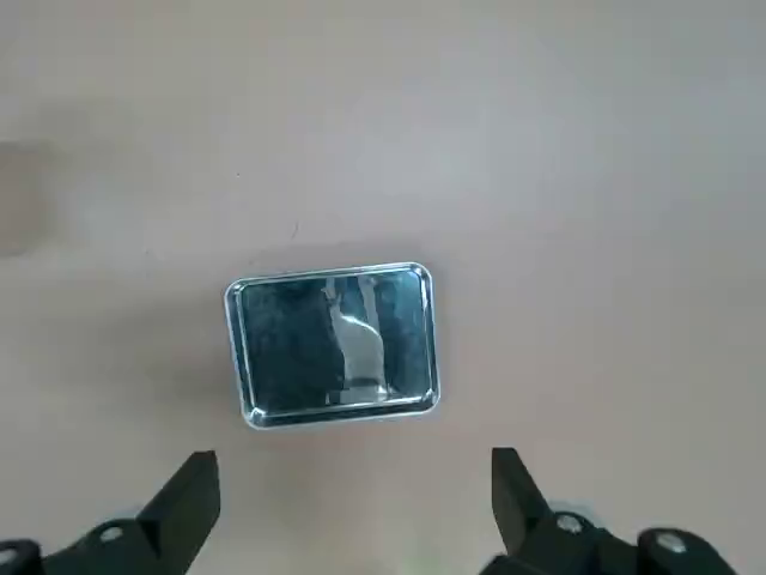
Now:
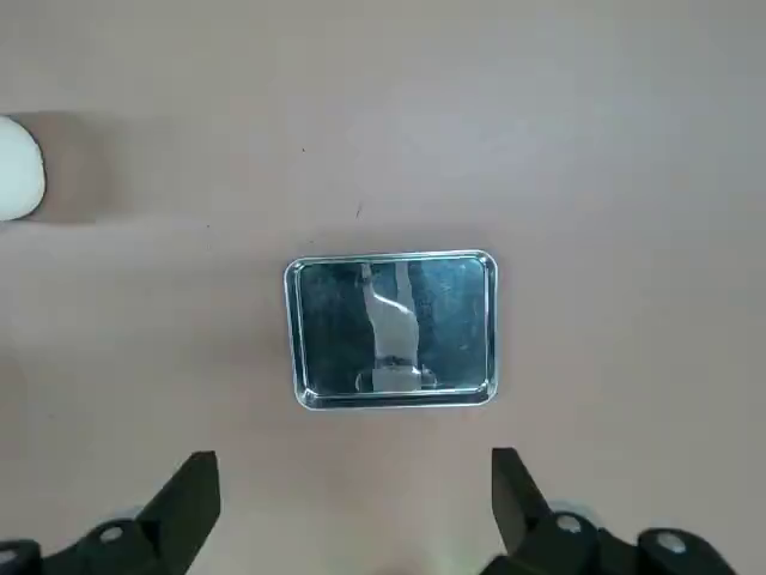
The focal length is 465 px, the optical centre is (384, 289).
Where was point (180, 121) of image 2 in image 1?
[112, 151]
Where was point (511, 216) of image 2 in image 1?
[442, 227]
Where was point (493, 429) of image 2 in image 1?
[442, 436]
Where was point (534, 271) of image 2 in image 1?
[468, 279]
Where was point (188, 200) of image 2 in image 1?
[124, 228]
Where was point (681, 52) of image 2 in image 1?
[585, 70]
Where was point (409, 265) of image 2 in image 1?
[348, 280]
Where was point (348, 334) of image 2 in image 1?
[293, 352]
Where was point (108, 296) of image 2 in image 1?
[45, 329]
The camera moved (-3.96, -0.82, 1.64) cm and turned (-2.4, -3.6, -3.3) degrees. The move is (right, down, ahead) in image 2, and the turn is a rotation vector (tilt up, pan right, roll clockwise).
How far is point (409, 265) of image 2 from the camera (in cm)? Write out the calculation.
Match in image 1: (348, 280)
Lens distortion: small
Corrected for the turn = (348, 280) rotated by (2.4, 3.6, 3.3) degrees = (378, 259)
Disparity in x = 378 - 409 = -31 px
Pixels from centre = 378 - 384 = -6 px
Depth = (focal length × move right - pixels from centre × move ahead) / disparity = (465 × (-3.96) - (-6) × 1.64) / (-31) = (-1841.4 - (-9.84)) / (-31) = -1831.56 / (-31) = 59.1 cm
